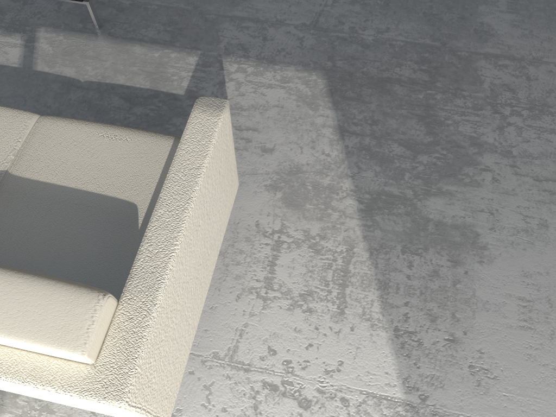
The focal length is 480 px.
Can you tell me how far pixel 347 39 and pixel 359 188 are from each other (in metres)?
0.82

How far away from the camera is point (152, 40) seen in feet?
7.36

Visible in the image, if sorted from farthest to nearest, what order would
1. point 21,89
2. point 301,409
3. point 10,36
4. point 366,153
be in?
point 10,36 → point 21,89 → point 366,153 → point 301,409

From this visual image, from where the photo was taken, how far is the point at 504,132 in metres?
1.99

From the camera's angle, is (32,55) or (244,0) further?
(244,0)

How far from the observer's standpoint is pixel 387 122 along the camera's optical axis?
6.61ft

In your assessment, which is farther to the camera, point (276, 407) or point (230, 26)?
point (230, 26)

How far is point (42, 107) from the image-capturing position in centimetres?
205

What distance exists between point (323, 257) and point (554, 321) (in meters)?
0.79

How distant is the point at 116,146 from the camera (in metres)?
1.48

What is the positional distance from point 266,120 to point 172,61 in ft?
1.80

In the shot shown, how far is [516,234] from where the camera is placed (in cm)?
176

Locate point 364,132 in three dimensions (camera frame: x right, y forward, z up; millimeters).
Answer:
(358, 1991, 315)

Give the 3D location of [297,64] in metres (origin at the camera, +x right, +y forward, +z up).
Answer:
(0.09, 2.17, 0.65)

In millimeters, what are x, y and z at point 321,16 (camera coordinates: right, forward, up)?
(212, 2333, 930)

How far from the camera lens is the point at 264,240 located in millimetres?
1746

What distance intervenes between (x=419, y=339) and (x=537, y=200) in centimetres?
74

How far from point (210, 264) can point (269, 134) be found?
0.73 metres

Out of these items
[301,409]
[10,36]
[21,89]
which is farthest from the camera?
[10,36]

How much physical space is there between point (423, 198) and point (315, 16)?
1089 millimetres

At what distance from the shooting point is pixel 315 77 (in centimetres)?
214

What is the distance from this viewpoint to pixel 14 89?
6.88ft

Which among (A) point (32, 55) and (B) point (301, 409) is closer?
(B) point (301, 409)
